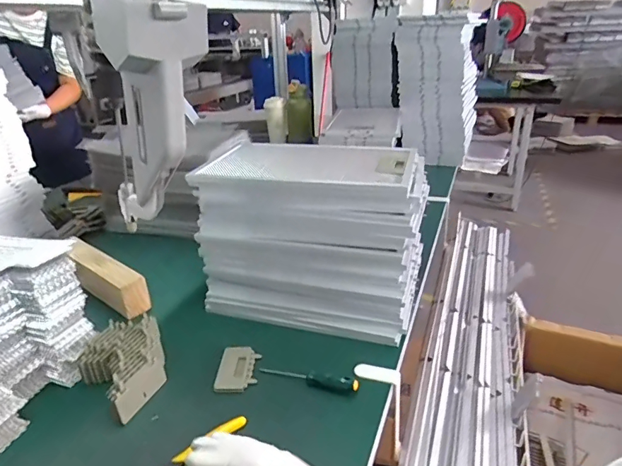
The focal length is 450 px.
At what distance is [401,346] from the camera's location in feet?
2.20

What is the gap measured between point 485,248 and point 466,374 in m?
0.52

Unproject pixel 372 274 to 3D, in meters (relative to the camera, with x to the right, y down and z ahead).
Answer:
(0.090, 0.060, 0.654)

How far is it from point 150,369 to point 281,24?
137.5cm

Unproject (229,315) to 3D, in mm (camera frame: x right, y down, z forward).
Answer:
(-141, 143, 772)

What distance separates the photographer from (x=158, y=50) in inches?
12.05

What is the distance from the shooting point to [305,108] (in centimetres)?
173.0

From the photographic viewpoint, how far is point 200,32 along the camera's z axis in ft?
1.06

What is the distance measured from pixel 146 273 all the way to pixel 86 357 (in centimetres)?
48.2

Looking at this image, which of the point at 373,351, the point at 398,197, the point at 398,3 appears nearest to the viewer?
the point at 398,197

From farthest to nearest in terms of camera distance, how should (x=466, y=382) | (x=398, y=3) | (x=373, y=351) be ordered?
(x=398, y=3) > (x=466, y=382) > (x=373, y=351)

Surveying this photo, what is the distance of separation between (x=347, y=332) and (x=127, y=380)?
0.32 metres

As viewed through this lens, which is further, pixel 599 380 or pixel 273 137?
pixel 273 137

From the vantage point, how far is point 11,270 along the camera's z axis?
0.57m

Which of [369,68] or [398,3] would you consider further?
[398,3]

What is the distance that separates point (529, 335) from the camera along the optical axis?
3.308 ft

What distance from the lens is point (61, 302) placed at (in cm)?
61.2

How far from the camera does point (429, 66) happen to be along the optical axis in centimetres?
135.4

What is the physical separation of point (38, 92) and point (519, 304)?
1.80m

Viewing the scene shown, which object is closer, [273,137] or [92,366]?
[92,366]

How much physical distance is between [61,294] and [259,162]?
46.3 centimetres

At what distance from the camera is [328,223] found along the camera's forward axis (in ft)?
2.13

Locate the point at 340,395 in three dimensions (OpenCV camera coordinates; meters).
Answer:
(0.039, 0.216, 0.593)
